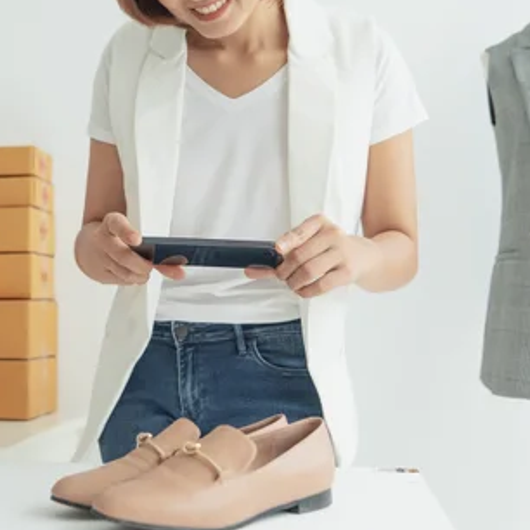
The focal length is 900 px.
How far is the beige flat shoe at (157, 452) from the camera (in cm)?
69.5
